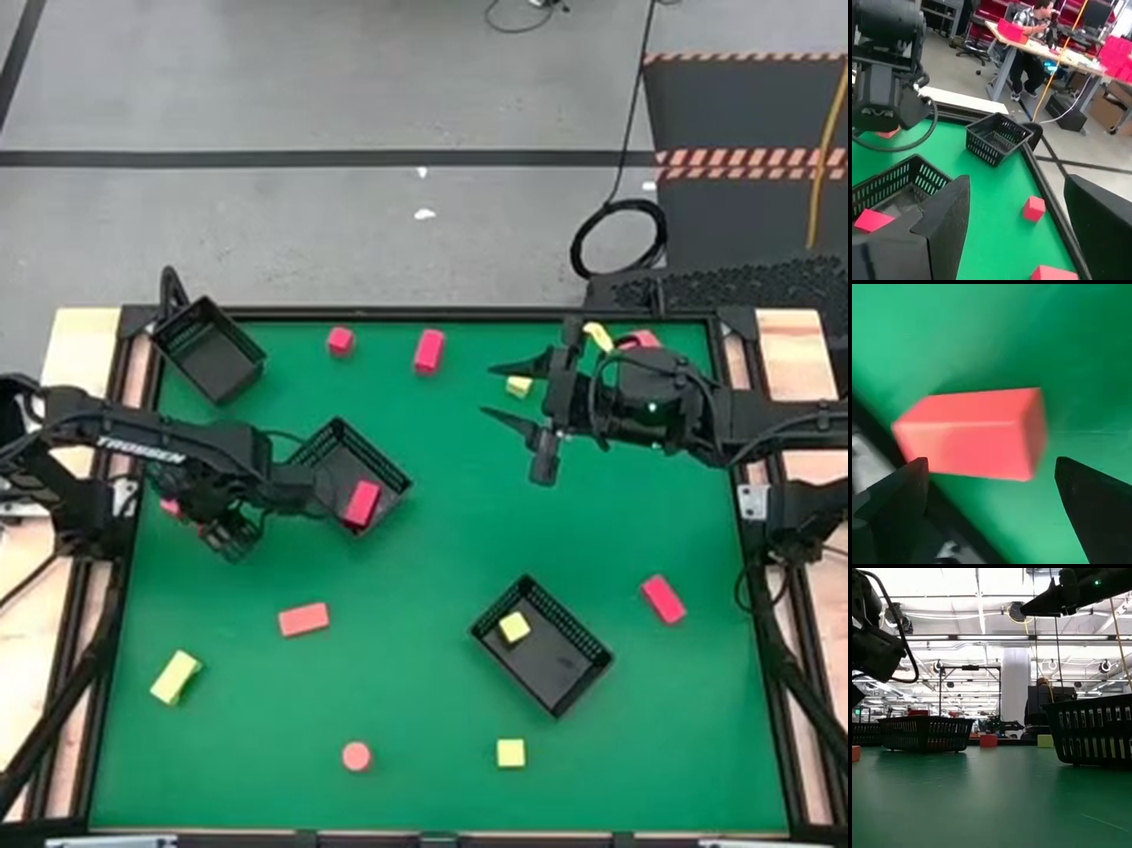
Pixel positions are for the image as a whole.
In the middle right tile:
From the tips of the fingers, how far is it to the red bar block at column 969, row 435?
approximately 1.9 centimeters
